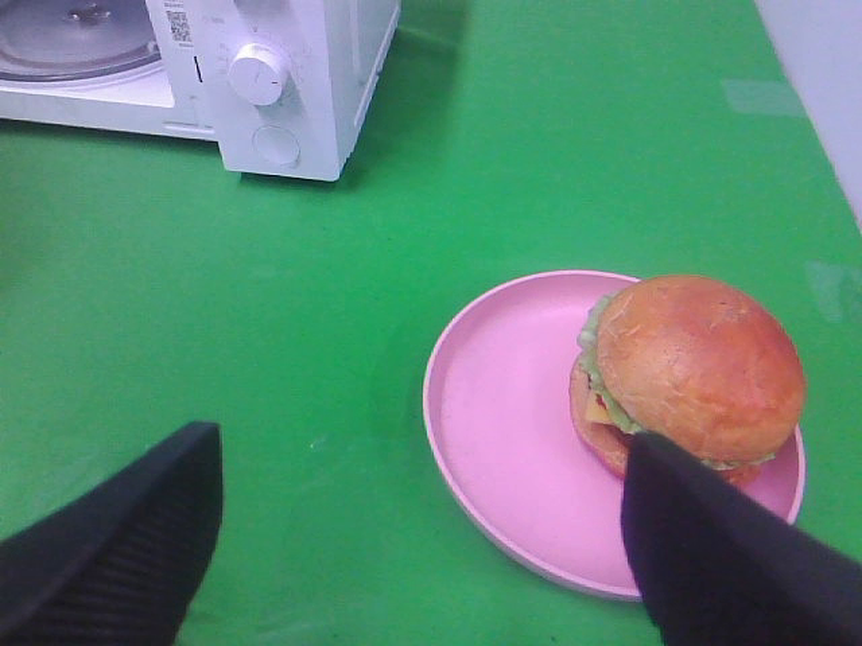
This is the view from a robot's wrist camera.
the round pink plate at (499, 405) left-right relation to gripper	Right
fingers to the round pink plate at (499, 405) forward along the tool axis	252 millimetres
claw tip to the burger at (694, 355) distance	225 millimetres
